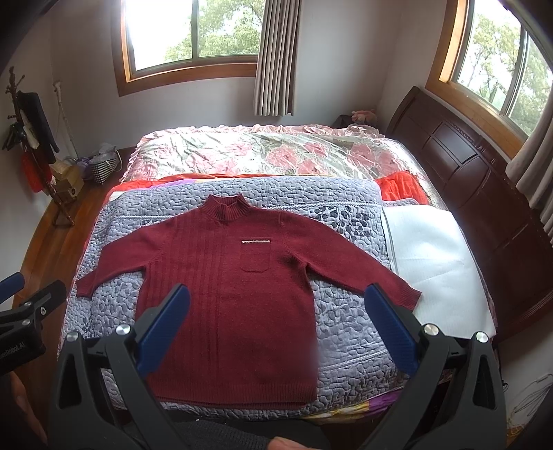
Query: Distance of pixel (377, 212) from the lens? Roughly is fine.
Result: ~0.69 m
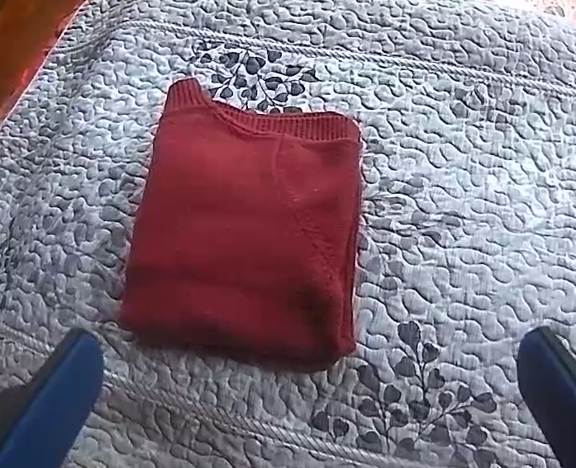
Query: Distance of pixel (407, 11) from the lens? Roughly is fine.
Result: ~0.66 m
